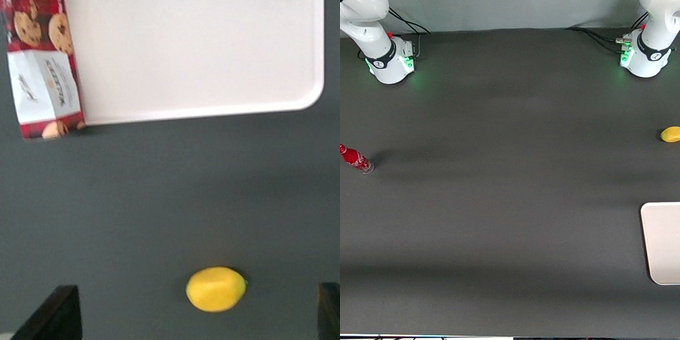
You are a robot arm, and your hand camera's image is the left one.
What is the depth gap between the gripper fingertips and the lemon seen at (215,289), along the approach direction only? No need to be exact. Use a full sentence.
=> The remaining forward travel before the fingers are even with the lemon seen at (215,289) is 0.38m.
